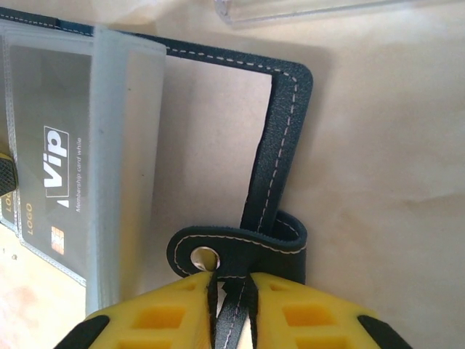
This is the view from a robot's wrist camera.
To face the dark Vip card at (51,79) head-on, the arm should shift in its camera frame up.
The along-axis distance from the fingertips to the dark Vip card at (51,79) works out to five centimetres.
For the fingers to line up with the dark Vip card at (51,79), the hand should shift seven centimetres left.
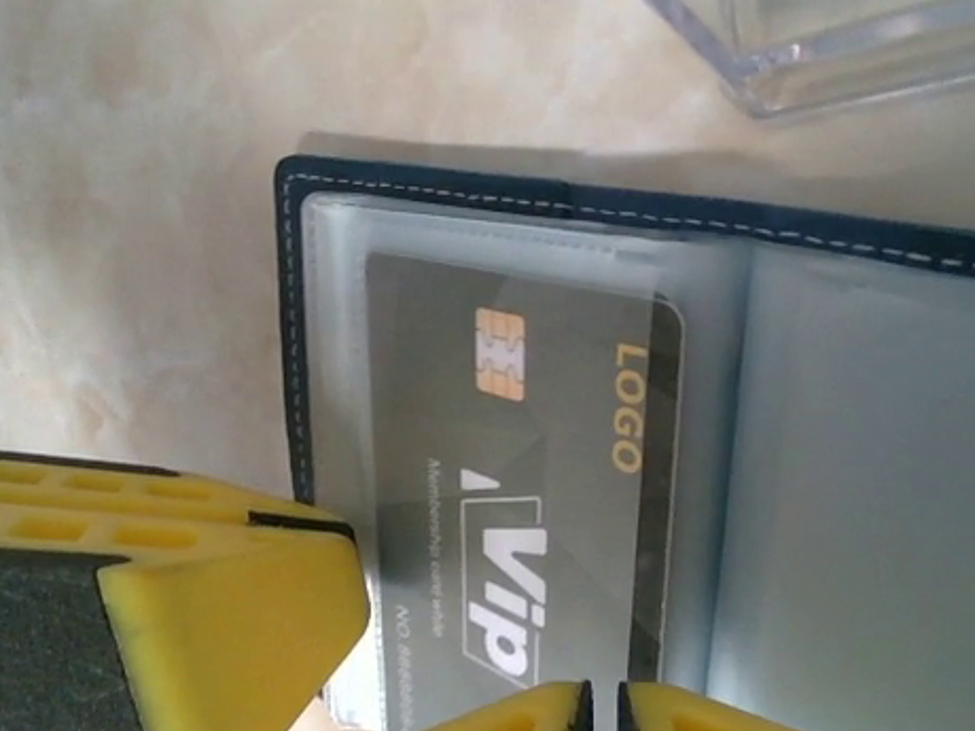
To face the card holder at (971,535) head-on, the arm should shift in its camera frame up.
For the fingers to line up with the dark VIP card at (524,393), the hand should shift one centimetre left.
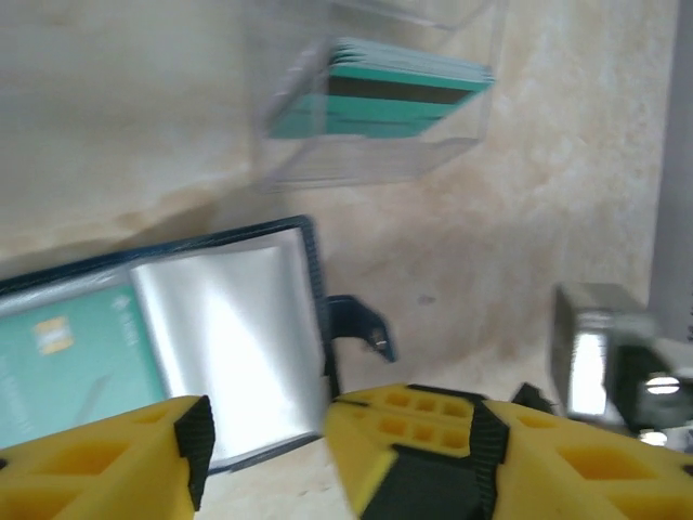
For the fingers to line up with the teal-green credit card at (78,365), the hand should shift nine centimetres left.
